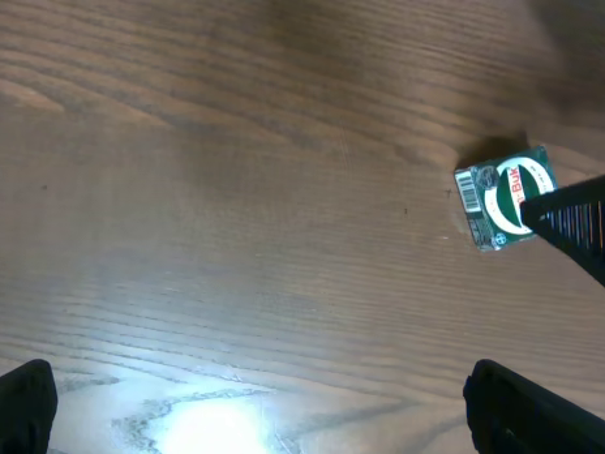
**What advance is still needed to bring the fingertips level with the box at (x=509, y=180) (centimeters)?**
22.3 cm

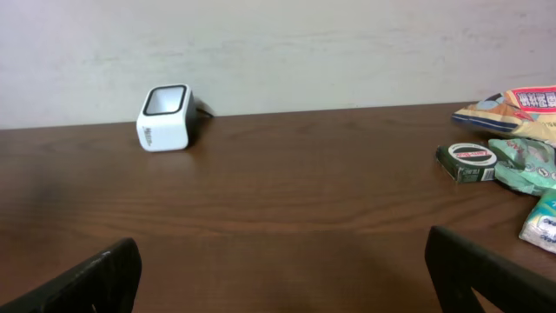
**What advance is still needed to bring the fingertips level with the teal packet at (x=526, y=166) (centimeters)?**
23.3 cm

